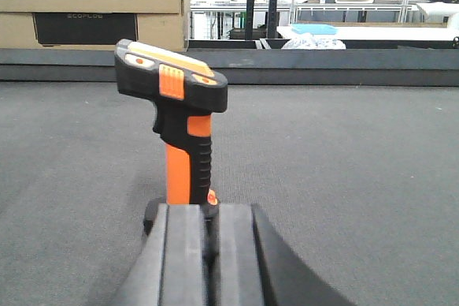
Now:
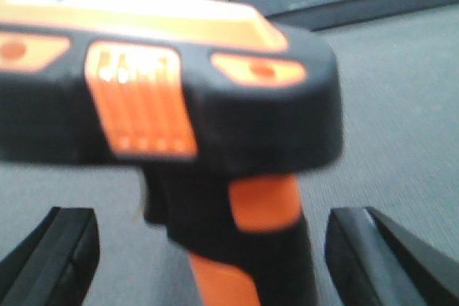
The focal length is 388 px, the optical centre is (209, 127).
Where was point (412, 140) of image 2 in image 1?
[279, 150]
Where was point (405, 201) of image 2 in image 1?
[265, 173]
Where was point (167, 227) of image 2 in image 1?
[160, 133]
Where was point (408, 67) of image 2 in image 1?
[292, 116]
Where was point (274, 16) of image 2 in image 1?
[217, 68]
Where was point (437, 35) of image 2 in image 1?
[316, 101]
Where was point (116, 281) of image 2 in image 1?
[108, 189]
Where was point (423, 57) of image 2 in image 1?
[303, 112]
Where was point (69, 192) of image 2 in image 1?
[70, 150]
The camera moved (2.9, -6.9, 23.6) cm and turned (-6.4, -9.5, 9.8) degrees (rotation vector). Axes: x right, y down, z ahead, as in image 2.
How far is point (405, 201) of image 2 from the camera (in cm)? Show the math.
In image 1: (265, 173)
Lens distortion: small
Corrected for the turn = (265, 173) rotated by (6.4, 9.5, -9.8) degrees = (336, 114)
Shift in y = 114 - 201 = -87 px
Pixels from centre = 114 - 127 = -13 px
Depth = (focal length * move down - pixels from centre * move ahead) / shift = (388 * (-6.9) - (-13) * 23.6) / (-87) = (-2677.2 - (-306.8)) / (-87) = -2370.4 / (-87) = 27.2 cm
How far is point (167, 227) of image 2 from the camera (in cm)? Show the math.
In image 1: (160, 133)
Lens distortion: small
Corrected for the turn = (160, 133) rotated by (6.4, 9.5, -9.8) degrees = (222, 93)
Shift in y = 93 - 227 = -134 px
Pixels from centre = 93 - 127 = -34 px
Depth = (focal length * move down - pixels from centre * move ahead) / shift = (388 * (-6.9) - (-34) * 23.6) / (-134) = (-2677.2 - (-802.4)) / (-134) = -1874.8 / (-134) = 14.0 cm
